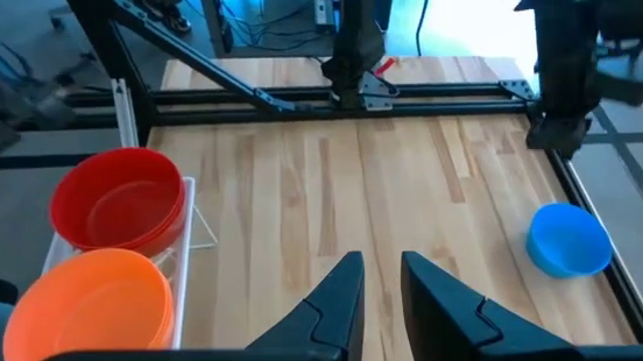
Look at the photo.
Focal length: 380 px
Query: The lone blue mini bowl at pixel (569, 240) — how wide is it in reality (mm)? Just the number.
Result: 122
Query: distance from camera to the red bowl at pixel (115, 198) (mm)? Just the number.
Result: 418
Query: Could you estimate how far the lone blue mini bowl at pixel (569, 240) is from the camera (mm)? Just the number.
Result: 596
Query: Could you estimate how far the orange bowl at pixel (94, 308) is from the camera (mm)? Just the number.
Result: 341
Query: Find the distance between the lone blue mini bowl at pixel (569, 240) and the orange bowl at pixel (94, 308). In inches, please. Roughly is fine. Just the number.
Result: 25
